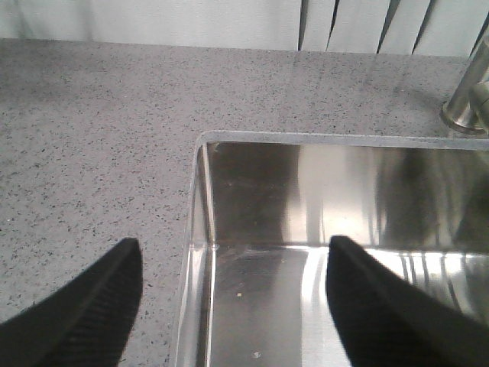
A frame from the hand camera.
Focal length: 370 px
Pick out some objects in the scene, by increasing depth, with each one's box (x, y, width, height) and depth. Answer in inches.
- metal faucet: [441, 36, 48, 99], 15.9 in
- stainless steel sink: [173, 132, 316, 235], 20.1 in

